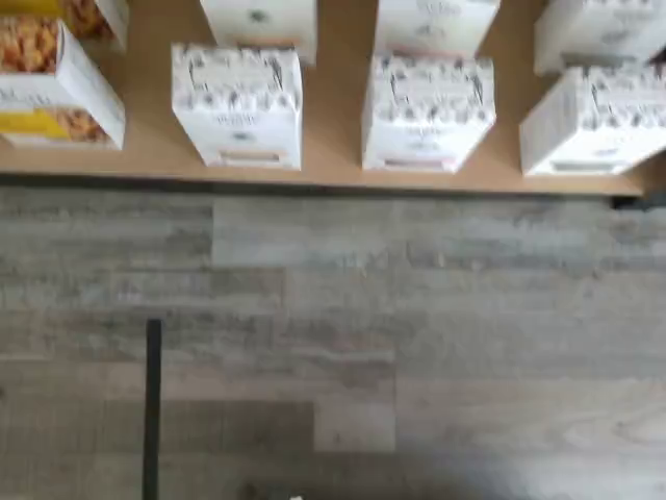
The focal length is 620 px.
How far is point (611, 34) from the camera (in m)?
0.70
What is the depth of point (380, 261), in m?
0.85
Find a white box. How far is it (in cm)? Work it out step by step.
Pixel: (236, 103)
Edge pixels: (173, 103), (301, 110)
Size in the image = sqrt((301 - 173)^2 + (110 - 103)^2) = 128 px
Real size: about 12.3 cm
Depth = focal length * real size / size in the image = 620 * 12.3 / 128 = 59.6 cm
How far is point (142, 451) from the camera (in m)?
0.80
